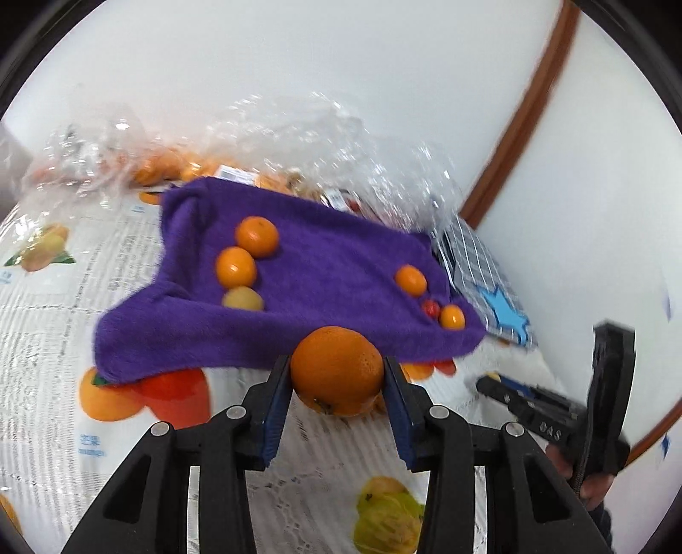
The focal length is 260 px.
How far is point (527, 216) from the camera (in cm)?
55.2
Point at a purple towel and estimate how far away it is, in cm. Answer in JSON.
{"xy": [298, 273], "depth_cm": 25.0}
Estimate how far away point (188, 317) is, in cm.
12.5
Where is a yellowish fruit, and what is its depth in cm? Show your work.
Position in the image: (242, 298)
Edges: (224, 295), (263, 301)
Size in the image = sqrt((263 - 224)^2 + (301 - 295)^2) = 39 px
Actual size: about 2.7 cm
Distance from the camera = focal length * actual size / size in the image = 260 * 2.7 / 39 = 18.0 cm
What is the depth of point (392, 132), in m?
0.462
